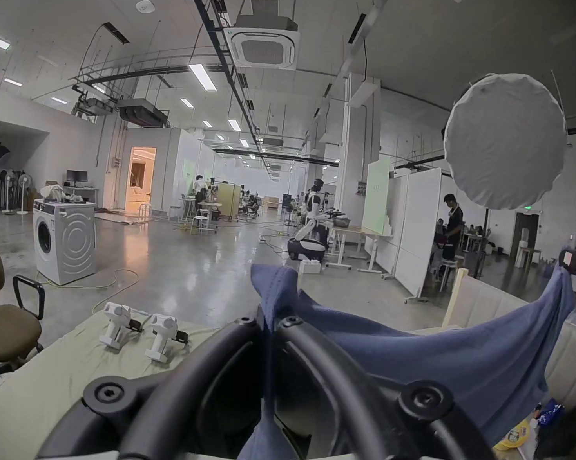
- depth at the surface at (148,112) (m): 4.92
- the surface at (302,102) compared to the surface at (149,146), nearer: surface at (149,146)
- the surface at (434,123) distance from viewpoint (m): 5.85
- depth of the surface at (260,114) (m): 7.14
